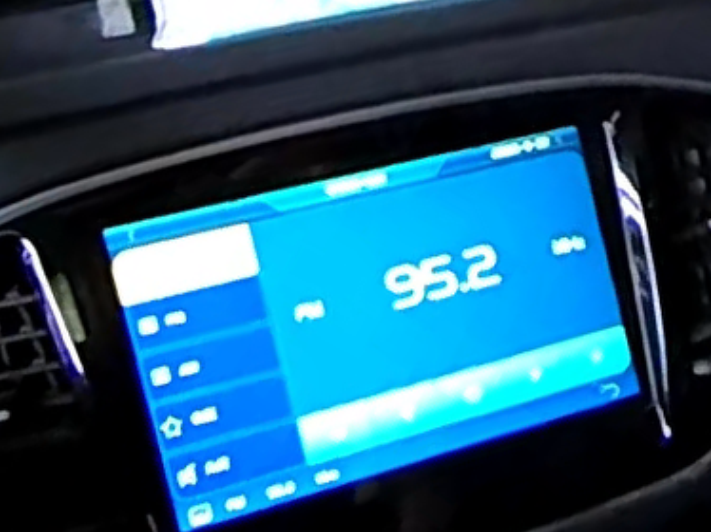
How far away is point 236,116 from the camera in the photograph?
426 millimetres

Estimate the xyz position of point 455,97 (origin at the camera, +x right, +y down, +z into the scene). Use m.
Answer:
(0.039, -0.066, 0.450)

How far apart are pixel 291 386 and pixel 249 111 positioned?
0.105 m

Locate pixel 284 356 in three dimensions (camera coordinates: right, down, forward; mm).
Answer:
(-27, 34, 430)

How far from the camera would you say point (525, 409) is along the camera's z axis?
0.447 m

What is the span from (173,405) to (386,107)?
14.0 cm

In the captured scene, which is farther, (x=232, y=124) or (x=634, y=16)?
(x=634, y=16)

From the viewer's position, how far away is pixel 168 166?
1.383ft

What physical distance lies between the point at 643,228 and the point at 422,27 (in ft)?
0.403

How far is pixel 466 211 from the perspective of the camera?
456mm

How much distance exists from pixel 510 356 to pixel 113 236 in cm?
16.1

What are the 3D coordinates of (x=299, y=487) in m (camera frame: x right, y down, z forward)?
(-0.021, 0.084, 0.423)

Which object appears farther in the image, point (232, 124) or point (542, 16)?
point (542, 16)

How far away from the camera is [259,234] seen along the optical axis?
431 mm

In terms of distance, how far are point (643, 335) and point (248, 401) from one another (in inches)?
6.49

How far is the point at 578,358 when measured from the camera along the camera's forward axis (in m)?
0.459

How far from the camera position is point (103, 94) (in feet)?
1.362

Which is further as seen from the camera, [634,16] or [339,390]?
[634,16]

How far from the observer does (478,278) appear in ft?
1.478

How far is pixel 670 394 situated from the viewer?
45.9cm
